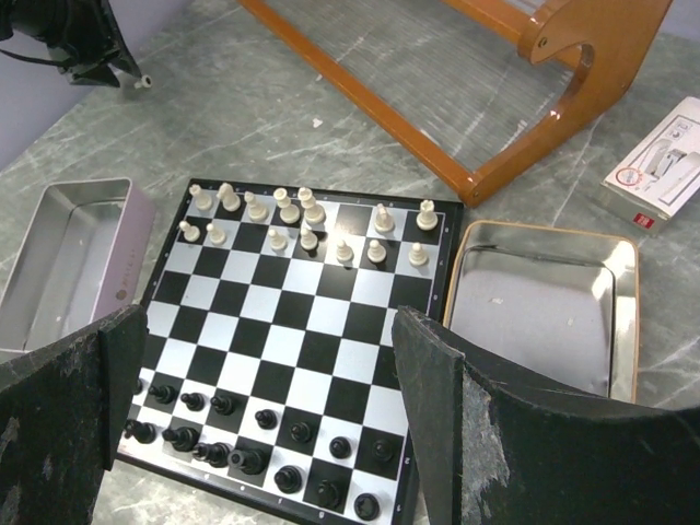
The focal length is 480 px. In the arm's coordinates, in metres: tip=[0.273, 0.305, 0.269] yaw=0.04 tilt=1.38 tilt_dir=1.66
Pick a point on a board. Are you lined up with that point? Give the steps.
Board: at (272, 319)
Spot straight below the gripper: (362, 436)
Gap right in the picture ≈ -0.071 m
Gap up in the picture ≈ 0.099 m
Picture right, in the arm's axes = (cos(yaw), sin(yaw)) = (cos(0.04), sin(0.04)) = (0.999, 0.040)
Picture up, in the arm's axes = (-sin(yaw), cos(yaw)) = (-0.040, 0.999)
Move = gap right × picture right + gap up × picture up = -0.071 × (0.999, 0.040) + 0.099 × (-0.040, 0.999) = (-0.075, 0.096) m
New position = tip + move = (0.273, 0.305) + (-0.075, 0.096) = (0.198, 0.401) m
Distance to move = √((-0.075)² + 0.096²) = 0.122 m
Lined up (within 0.02 m)? 0.122 ≥ 0.02, so no
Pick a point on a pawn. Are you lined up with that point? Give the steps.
Pawn: at (191, 232)
Spot straight below the gripper: (362, 436)
Gap right in the picture ≈ -0.156 m
Gap up in the picture ≈ 0.197 m
Picture right, in the arm's axes = (cos(yaw), sin(yaw)) = (cos(0.04), sin(0.04)) = (0.999, 0.040)
Picture up, in the arm's axes = (-sin(yaw), cos(yaw)) = (-0.040, 0.999)
Move = gap right × picture right + gap up × picture up = -0.156 × (0.999, 0.040) + 0.197 × (-0.040, 0.999) = (-0.164, 0.191) m
New position = tip + move = (0.273, 0.305) + (-0.164, 0.191) = (0.109, 0.496) m
Distance to move = √((-0.164)² + 0.191²) = 0.252 m
Lined up (within 0.02 m)? 0.252 ≥ 0.02, so no
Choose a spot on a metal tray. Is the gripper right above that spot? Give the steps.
Metal tray: at (73, 279)
Spot straight below the gripper: (362, 436)
Gap right in the picture ≈ -0.304 m
Gap up in the picture ≈ 0.173 m
Picture right, in the arm's axes = (cos(yaw), sin(yaw)) = (cos(0.04), sin(0.04)) = (0.999, 0.040)
Picture up, in the arm's axes = (-sin(yaw), cos(yaw)) = (-0.040, 0.999)
Move = gap right × picture right + gap up × picture up = -0.304 × (0.999, 0.040) + 0.173 × (-0.040, 0.999) = (-0.311, 0.161) m
New position = tip + move = (0.273, 0.305) + (-0.311, 0.161) = (-0.038, 0.466) m
Distance to move = √((-0.311)² + 0.161²) = 0.350 m
Lined up (within 0.02 m)? 0.350 ≥ 0.02, so no
